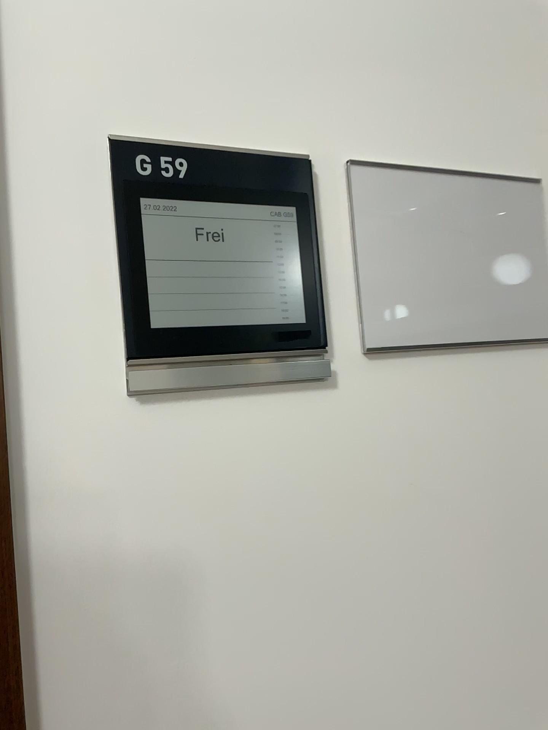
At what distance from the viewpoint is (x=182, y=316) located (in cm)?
58

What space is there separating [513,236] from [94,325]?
54cm

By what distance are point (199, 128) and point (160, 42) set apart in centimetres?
9

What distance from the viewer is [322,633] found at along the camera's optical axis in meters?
0.62

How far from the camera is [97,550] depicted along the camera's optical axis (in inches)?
20.9

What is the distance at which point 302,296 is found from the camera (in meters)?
0.63

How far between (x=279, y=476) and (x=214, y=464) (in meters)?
0.07

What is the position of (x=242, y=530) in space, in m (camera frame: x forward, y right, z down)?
(0.59, -0.03, 0.17)

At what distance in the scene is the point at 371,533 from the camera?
0.65 m

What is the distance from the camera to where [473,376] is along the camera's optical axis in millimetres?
735

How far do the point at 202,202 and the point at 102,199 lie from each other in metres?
0.09

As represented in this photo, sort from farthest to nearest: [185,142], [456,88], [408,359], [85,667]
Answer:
[456,88] → [408,359] → [185,142] → [85,667]

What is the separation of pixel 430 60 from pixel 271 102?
0.24 m

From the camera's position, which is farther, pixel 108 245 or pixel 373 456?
pixel 373 456

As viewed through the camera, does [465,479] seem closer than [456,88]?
Yes

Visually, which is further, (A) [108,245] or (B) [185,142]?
(B) [185,142]

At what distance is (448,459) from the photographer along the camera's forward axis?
2.32ft

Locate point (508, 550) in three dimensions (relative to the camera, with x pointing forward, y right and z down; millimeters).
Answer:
(739, 285, 235)

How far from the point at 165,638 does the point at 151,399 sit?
0.70 feet

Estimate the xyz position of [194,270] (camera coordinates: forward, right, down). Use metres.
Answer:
(0.58, -0.07, -0.08)

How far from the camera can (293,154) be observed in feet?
2.14

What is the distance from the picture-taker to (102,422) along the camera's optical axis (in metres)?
0.54

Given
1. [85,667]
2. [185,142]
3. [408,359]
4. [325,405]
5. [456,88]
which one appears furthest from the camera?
[456,88]
